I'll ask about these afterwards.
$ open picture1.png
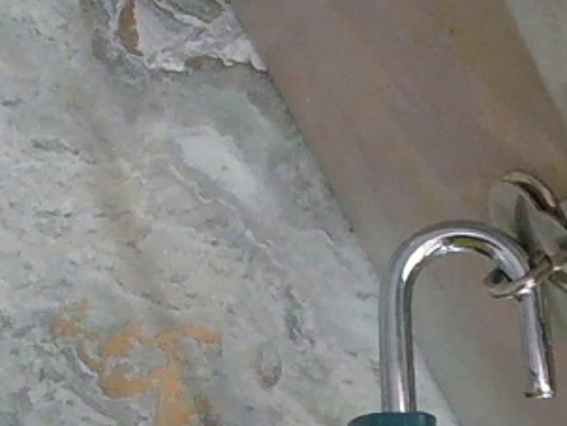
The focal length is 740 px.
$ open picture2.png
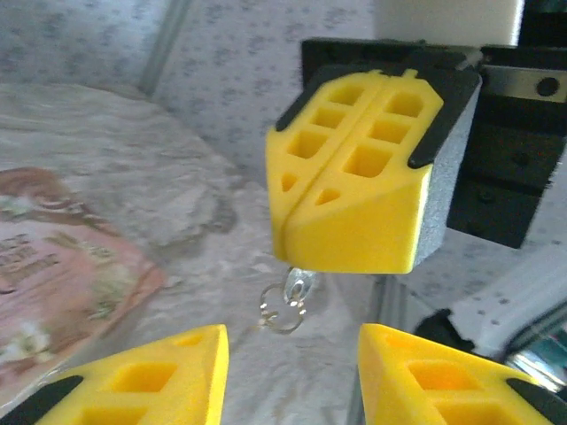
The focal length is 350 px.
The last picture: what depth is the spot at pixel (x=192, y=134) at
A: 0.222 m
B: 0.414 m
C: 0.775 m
C
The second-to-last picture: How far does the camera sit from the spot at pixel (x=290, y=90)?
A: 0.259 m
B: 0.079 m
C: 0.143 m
C
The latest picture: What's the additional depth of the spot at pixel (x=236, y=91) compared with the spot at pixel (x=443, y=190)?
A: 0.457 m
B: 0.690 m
B
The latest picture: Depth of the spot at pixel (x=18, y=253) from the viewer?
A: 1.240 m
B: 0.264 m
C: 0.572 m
B
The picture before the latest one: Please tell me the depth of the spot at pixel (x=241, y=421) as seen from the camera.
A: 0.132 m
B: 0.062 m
A
